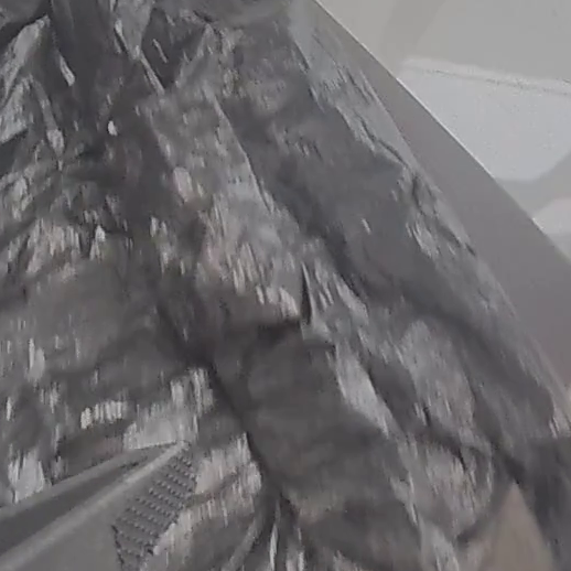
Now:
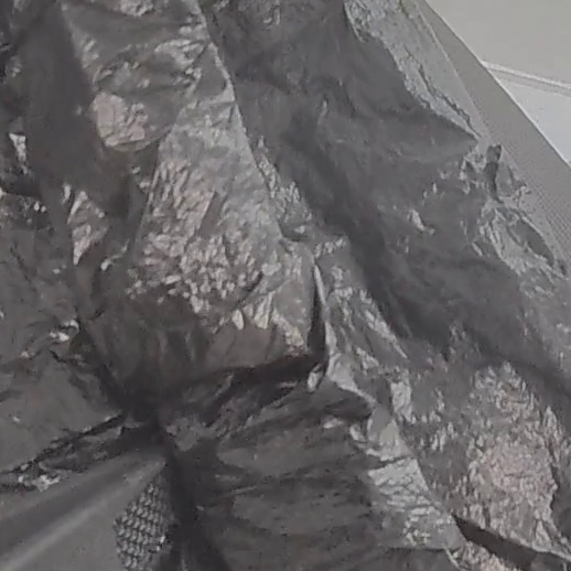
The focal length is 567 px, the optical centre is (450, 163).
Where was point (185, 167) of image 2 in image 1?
[227, 208]
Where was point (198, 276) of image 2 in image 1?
[237, 270]
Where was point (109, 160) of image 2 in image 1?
[184, 207]
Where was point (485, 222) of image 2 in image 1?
[411, 224]
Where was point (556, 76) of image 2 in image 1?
[535, 77]
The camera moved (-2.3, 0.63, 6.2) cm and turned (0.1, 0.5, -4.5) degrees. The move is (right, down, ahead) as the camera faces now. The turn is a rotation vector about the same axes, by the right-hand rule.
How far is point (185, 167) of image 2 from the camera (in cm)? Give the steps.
Same point in image 1: (227, 208)
Lens distortion: too large to triangulate
Depth by eye ≈ 7.6 cm
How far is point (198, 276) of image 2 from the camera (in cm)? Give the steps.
Same point in image 1: (237, 270)
Lens distortion: too large to triangulate
Depth by eye ≈ 7.4 cm
